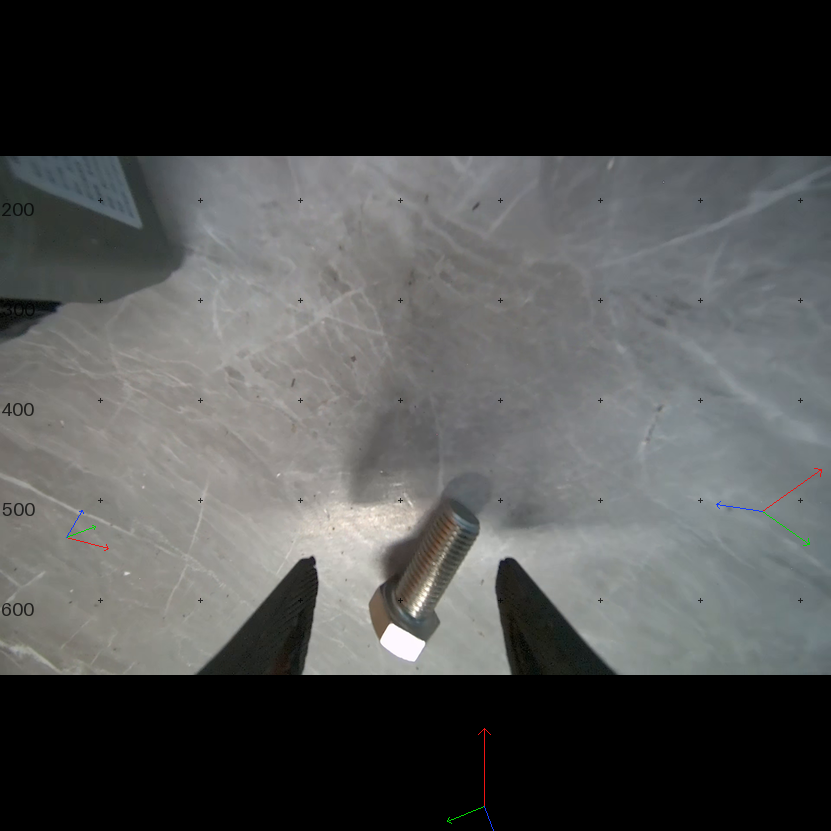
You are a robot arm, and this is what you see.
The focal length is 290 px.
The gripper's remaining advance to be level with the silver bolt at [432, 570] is 0.6 centimetres.
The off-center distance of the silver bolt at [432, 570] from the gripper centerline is 1.0 centimetres to the right.
